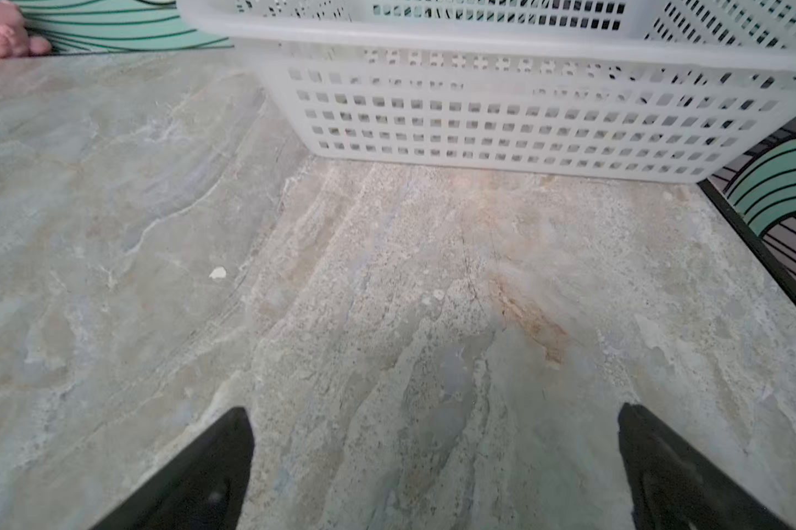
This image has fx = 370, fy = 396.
Looking at the wrist feed, should the fingers be moved up or down to point at the white perforated plastic basket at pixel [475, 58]?
[A] down
[B] up
B
Is the gripper to the left of the white perforated plastic basket in the image?
[A] No
[B] Yes
B
What's the camera's distance to the white perforated plastic basket?
[A] 17.7 centimeters
[B] 5.7 centimeters
[C] 3.3 centimeters
[D] 10.1 centimeters
A
